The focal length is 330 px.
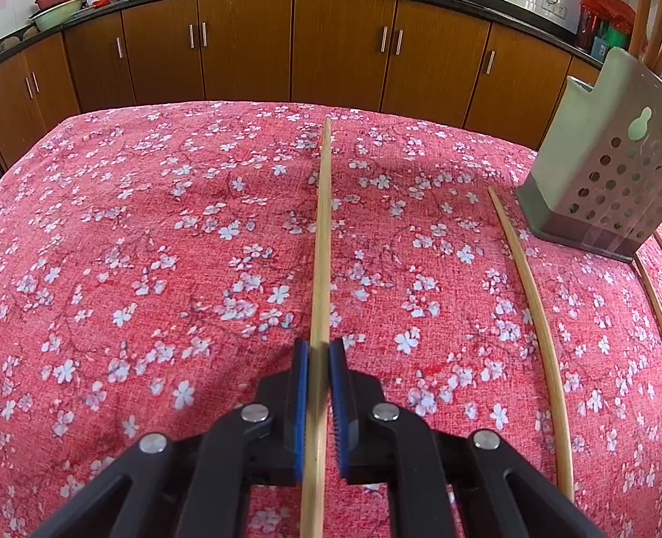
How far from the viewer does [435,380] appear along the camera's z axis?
0.124 meters

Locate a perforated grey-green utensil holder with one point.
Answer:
(605, 174)

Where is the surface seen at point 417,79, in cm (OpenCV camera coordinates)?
(35.0, -74.5, 110.5)

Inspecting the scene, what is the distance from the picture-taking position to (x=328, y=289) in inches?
5.60

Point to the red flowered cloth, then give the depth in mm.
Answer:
(104, 270), 139 mm

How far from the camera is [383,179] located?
0.672 feet

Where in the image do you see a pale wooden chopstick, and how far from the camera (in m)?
[322,254], 0.154 m

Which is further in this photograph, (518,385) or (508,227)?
(508,227)

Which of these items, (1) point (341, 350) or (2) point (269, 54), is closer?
(1) point (341, 350)

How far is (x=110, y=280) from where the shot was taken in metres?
0.136

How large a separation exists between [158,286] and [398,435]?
12.3cm

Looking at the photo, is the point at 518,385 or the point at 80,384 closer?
the point at 80,384

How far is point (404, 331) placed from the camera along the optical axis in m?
0.137

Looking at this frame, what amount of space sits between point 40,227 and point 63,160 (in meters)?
0.092

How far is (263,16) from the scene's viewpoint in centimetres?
93.2

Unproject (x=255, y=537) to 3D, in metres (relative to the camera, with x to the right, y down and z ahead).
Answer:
(-0.024, 0.090, 0.080)

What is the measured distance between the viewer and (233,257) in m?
0.153

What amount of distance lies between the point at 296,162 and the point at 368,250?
0.279ft

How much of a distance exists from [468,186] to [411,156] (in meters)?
0.048

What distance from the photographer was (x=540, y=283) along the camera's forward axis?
0.163m
